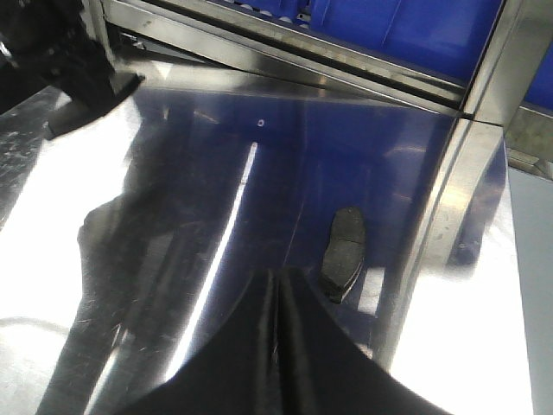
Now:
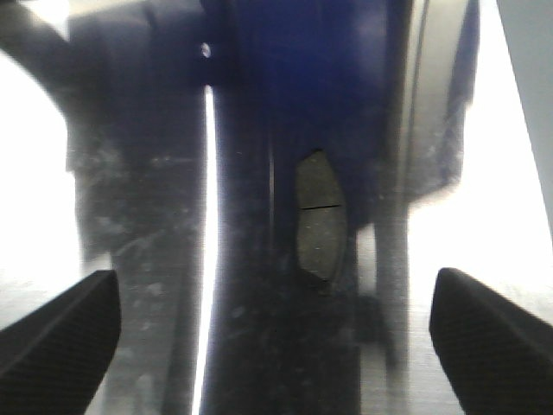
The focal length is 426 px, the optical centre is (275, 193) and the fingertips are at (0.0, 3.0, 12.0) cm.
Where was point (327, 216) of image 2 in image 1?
[352, 247]
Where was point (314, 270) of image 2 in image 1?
[333, 277]
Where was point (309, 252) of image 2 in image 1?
[332, 265]
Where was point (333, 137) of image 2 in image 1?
[366, 205]
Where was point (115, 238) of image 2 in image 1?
[183, 216]
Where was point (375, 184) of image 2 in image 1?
[393, 244]
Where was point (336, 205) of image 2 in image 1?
[361, 243]
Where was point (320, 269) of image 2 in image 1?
[337, 278]
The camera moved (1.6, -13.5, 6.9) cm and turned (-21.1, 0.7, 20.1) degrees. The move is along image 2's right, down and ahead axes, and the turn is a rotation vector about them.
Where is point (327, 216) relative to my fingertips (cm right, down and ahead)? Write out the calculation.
Same point in image 1: (352, 247)
Lens distortion: small
Corrected for the turn = (352, 247) rotated by (21.1, -0.7, -20.1) degrees = (335, 61)
Disparity in y = 61 - 216 = -155 px
Pixels from centre = 61 - 193 = -132 px
Depth = (focal length × move down - pixels from centre × move ahead) / disparity = (426 × (-13.5) - (-132) × 6.9) / (-155) = (-5751 - (-910.8)) / (-155) = -4840.2 / (-155) = 31.2 cm
Right of the camera = (x - centre x) × depth / focal length = (327 - 275) × 31.2 / 426 = 3.8 cm
Down from the camera = (y - centre y) × depth / focal length = (216 - 193) × 31.2 / 426 = 1.7 cm
From the fingertips = (right, down, depth) - fingertips = (3.8, 1.7, 31.2) - (0.0, 3.0, 12.0) = (3.8, -1.3, 19.2) cm
Between the fingers? no
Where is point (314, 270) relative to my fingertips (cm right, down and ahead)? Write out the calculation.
Same point in image 1: (333, 277)
Lens distortion: small
Corrected for the turn = (333, 277) rotated by (21.1, -0.7, -20.1) degrees = (326, 97)
Disparity in y = 97 - 270 = -173 px
Pixels from centre = 97 - 193 = -96 px
Depth = (focal length × move down - pixels from centre × move ahead) / disparity = (426 × (-13.5) - (-96) × 6.9) / (-173) = (-5751 - (-662.4)) / (-173) = -5088.6 / (-173) = 29.4 cm
Right of the camera = (x - centre x) × depth / focal length = (314 - 275) × 29.4 / 426 = 2.7 cm
Down from the camera = (y - centre y) × depth / focal length = (270 - 193) × 29.4 / 426 = 5.3 cm
From the fingertips = (right, down, depth) - fingertips = (2.7, 5.3, 29.4) - (0.0, 3.0, 12.0) = (2.7, 2.3, 17.4) cm
Between the fingers? no
